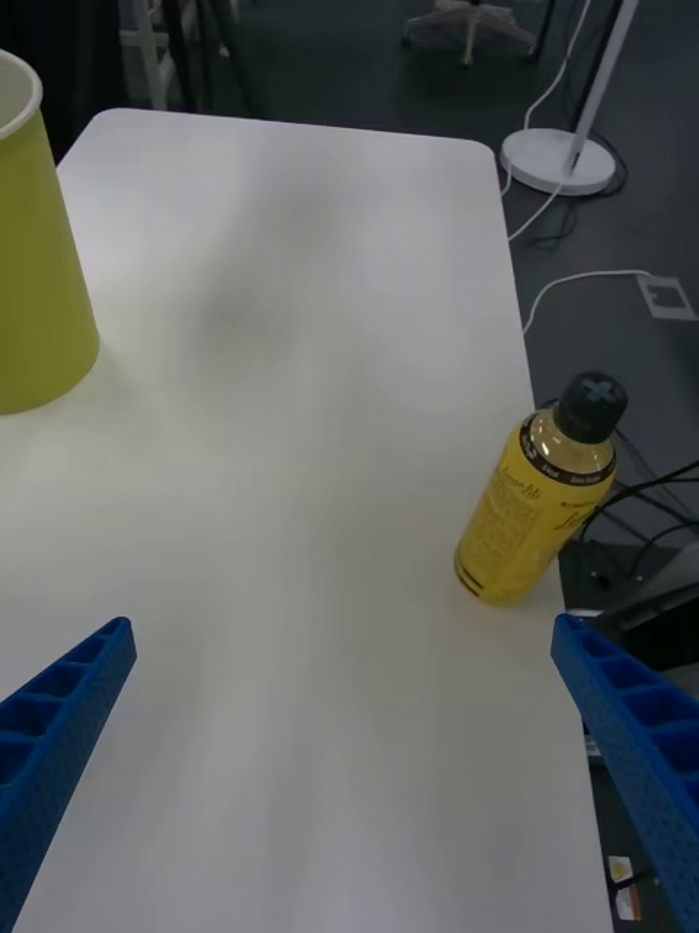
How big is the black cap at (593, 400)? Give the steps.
True size ≈ 3.6 cm
Opposite edges: (571, 438), (609, 376)
Size in the image = √((609 − 571)² + (438 − 376)²) = 73 px
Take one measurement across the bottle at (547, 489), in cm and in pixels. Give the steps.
True size ≈ 5.9 cm
Opposite edges: (503, 455), (584, 519)
Size in the image = √((584 − 503)² + (519 − 455)²) = 103 px
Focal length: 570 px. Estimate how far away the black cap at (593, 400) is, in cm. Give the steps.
Distance = focal length × true size / size in the image = 570 × 3.6 / 73 = 28.1 cm
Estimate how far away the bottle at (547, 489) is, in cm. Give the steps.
Distance = focal length × true size / size in the image = 570 × 5.9 / 103 = 32.7 cm
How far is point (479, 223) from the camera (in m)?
0.73
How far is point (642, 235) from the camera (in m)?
2.05
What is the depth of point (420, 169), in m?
0.81
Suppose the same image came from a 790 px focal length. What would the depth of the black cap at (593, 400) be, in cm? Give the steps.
Distance = focal length × true size / size in the image = 790 × 3.6 / 73 = 39.0 cm
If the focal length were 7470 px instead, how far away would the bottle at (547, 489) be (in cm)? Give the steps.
Distance = focal length × true size / size in the image = 7470 × 5.9 / 103 = 427.9 cm
